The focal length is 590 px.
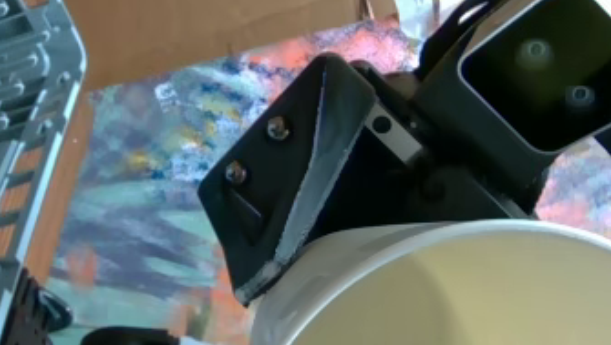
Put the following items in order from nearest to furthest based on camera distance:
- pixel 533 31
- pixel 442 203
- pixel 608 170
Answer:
pixel 533 31, pixel 442 203, pixel 608 170

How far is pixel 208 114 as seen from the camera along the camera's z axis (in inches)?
37.21

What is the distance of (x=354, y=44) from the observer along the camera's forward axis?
908 millimetres

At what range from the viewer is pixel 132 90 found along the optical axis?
901mm

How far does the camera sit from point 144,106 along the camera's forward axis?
3.024 feet

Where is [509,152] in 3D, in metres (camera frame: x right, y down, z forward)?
(0.064, -0.006, 0.196)

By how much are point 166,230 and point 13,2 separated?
56.5 cm

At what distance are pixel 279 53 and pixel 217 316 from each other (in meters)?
0.593

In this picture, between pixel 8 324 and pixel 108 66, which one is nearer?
pixel 8 324

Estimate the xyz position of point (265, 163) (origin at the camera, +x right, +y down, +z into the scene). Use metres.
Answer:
(-0.013, -0.003, 0.190)

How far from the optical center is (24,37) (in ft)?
1.944

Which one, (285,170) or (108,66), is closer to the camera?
(285,170)

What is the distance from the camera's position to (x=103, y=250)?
3.541 feet

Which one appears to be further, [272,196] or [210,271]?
[210,271]

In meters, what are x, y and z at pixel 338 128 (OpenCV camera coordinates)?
(0.009, -0.013, 0.179)

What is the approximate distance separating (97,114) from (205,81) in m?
0.181

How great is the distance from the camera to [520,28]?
174mm

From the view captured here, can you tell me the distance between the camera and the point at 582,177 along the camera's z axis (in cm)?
111.5

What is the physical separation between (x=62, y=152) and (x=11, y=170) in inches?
11.16

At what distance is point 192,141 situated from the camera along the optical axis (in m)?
0.971

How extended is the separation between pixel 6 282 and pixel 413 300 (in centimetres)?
34.3

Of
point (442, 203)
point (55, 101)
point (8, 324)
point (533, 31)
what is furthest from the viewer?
point (55, 101)

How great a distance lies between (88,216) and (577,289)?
3.328ft
